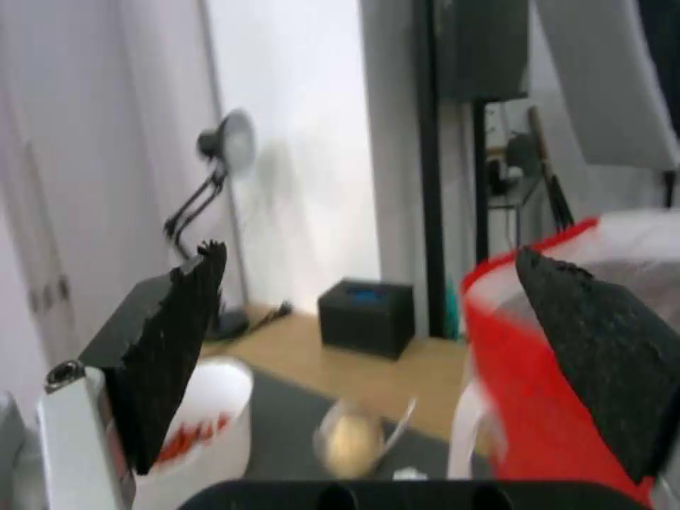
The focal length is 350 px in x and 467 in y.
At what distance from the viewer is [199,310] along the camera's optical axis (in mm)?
100

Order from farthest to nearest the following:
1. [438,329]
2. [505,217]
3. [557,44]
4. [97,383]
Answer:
[505,217] → [557,44] → [438,329] → [97,383]

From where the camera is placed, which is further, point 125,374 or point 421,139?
point 421,139

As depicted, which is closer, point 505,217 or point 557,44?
point 557,44

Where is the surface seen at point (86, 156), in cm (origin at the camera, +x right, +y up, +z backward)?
(-81.6, 23.7, -110.2)

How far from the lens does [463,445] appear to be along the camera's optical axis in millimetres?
205

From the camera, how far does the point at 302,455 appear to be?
55.4 centimetres

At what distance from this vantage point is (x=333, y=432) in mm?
503

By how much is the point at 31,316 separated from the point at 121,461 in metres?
1.15

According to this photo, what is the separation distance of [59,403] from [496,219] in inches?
73.79

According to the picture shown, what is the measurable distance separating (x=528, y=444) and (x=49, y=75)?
4.464 feet

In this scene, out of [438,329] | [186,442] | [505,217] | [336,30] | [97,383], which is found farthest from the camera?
[505,217]

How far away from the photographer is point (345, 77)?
2.684 ft

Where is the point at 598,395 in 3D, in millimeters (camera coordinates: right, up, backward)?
(65, -26, -85)

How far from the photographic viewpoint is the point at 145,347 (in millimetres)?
76

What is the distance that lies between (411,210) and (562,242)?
28.26 inches

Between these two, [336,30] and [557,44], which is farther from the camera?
[557,44]

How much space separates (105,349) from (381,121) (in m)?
0.83

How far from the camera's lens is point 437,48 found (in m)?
0.81

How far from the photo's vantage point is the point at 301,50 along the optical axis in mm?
878

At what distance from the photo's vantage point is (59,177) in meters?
1.03

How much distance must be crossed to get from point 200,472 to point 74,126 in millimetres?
1038

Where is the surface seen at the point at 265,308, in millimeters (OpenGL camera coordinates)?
(-248, -135, -1151)
